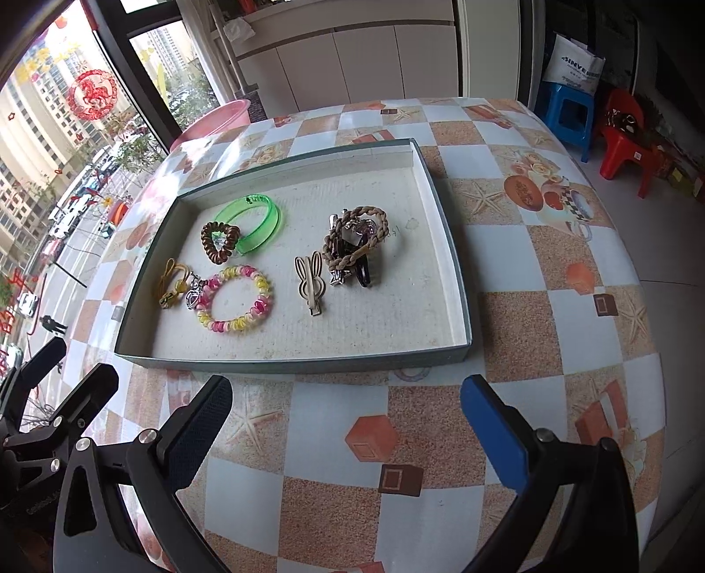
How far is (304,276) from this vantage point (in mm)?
211

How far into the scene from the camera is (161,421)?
0.596ft

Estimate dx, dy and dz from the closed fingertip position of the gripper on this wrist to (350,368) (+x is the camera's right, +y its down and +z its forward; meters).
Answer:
(0.002, 0.004, 0.032)

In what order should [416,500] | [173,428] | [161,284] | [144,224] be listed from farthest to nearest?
[144,224]
[161,284]
[416,500]
[173,428]

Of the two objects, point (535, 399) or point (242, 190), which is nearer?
point (535, 399)

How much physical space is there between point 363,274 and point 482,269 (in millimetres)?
93

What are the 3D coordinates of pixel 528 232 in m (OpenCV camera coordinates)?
(0.160, -0.060, 0.193)

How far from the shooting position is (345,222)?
208 mm

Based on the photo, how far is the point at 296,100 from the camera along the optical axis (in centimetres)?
116.0

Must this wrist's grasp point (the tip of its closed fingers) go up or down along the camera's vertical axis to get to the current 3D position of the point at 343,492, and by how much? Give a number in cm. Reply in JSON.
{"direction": "down", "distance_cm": 8.2}

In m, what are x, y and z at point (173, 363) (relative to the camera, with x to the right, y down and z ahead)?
(-0.130, 0.047, 0.172)

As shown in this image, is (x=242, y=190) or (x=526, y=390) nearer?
(x=526, y=390)

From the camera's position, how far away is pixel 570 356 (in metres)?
0.140

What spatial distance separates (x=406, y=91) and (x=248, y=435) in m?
1.532

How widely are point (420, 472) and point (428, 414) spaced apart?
37 millimetres

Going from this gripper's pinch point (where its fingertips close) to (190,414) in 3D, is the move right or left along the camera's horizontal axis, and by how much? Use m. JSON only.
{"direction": "left", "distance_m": 0.054}

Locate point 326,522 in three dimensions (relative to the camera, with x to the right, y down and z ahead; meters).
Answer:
(-0.012, 0.141, 0.129)

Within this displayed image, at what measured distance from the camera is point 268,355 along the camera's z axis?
0.189 m

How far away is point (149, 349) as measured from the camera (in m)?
0.218

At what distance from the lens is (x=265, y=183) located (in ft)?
0.908

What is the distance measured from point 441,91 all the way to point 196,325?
1506 millimetres

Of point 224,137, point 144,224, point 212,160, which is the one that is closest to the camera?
point 144,224

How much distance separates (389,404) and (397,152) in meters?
0.232

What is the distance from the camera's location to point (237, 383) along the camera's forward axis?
7.33 inches

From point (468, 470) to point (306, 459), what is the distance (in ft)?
0.338

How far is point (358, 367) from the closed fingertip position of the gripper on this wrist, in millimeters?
31

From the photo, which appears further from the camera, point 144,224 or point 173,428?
point 144,224
